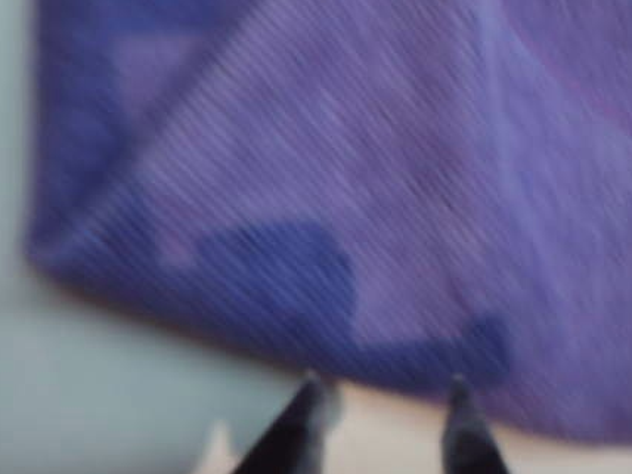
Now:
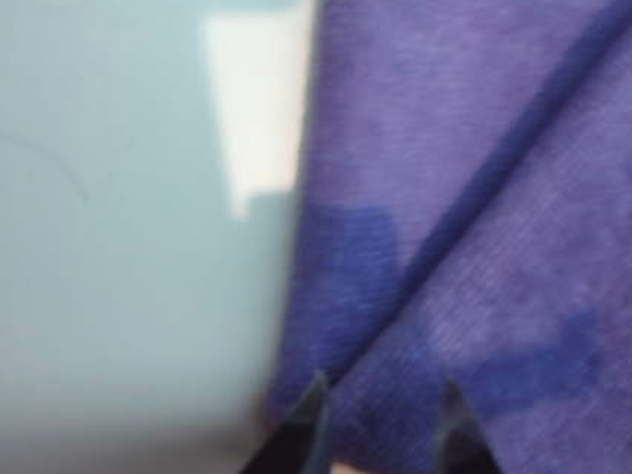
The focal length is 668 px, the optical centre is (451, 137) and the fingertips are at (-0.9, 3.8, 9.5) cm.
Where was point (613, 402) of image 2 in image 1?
[374, 211]
